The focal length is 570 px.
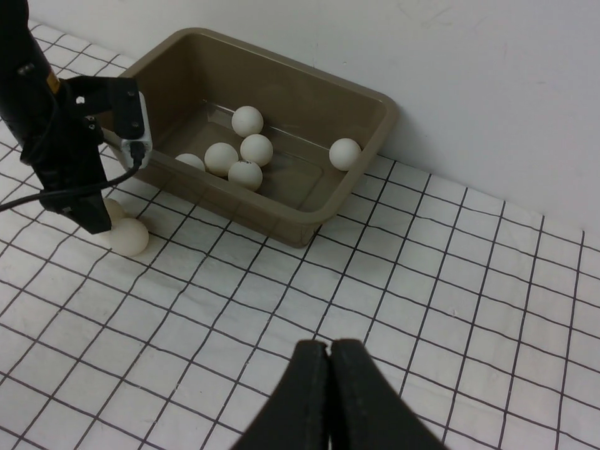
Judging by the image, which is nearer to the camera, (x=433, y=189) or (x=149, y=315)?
(x=149, y=315)

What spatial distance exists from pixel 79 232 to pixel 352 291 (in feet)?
1.002

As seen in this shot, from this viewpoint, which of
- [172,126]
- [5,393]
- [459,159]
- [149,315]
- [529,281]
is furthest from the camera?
[172,126]

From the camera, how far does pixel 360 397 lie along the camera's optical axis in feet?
0.294

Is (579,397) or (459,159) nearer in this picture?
(579,397)

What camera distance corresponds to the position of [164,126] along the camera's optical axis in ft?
2.423

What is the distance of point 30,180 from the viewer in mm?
673

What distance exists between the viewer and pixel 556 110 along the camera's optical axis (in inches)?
23.16

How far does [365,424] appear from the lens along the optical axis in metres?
0.082

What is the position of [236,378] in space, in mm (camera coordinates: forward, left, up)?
(531, 59, -144)

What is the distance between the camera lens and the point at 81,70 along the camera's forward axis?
0.808 metres

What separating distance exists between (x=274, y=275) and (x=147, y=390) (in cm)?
17.2

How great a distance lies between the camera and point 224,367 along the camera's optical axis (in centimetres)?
53.6

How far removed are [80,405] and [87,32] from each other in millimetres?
567

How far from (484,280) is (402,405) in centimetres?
56.4

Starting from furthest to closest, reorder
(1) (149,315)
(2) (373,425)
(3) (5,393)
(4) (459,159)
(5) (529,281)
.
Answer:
(4) (459,159), (5) (529,281), (1) (149,315), (3) (5,393), (2) (373,425)

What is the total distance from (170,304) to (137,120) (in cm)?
18.6

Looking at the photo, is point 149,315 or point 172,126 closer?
point 149,315

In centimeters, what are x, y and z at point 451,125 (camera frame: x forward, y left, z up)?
(66.0, -17.6, 11.5)

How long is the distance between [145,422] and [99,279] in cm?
16.5

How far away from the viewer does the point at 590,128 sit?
1.920ft

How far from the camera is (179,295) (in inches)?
23.00

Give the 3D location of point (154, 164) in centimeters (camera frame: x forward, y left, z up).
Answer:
(59.4, 15.1, 6.3)
